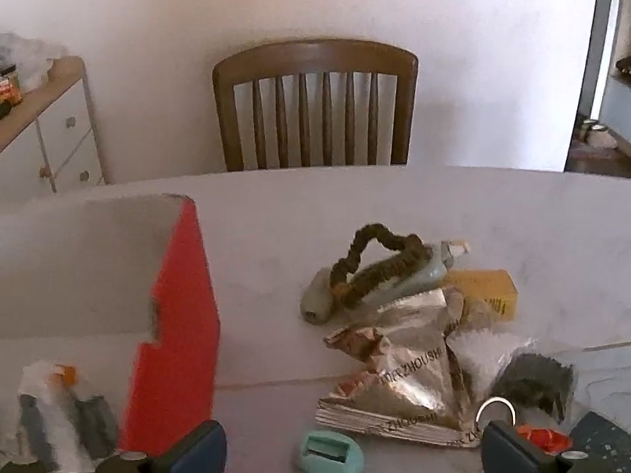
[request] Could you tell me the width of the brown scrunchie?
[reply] The brown scrunchie: about 7.0 centimeters.
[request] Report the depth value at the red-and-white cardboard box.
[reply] It's roughly 31.4 centimeters from the lens.
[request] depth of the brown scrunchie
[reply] 33.0 centimeters.
